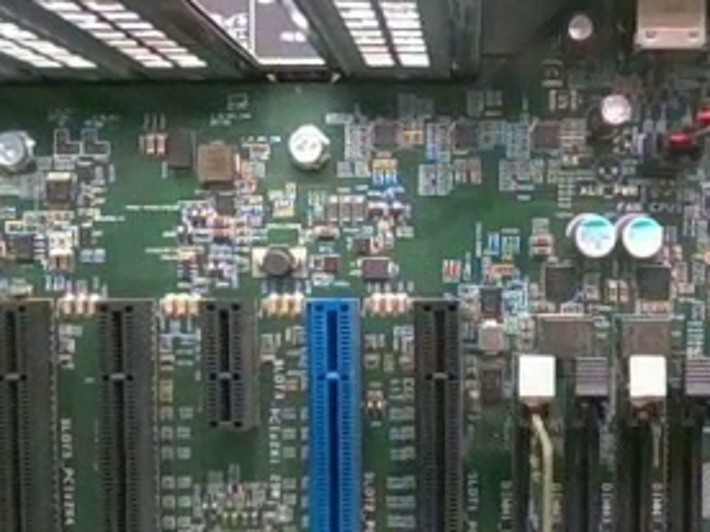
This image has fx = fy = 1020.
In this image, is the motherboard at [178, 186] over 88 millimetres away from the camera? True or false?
true
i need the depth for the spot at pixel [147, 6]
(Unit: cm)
It's roughly 15.1 centimetres from the lens.
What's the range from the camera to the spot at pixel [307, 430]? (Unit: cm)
Its depth is about 20.7 centimetres.
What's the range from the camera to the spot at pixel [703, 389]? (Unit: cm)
18.0 centimetres, roughly.
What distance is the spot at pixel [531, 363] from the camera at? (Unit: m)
Its depth is about 0.185 metres.
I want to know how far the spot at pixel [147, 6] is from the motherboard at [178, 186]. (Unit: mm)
My estimate is 65 millimetres.
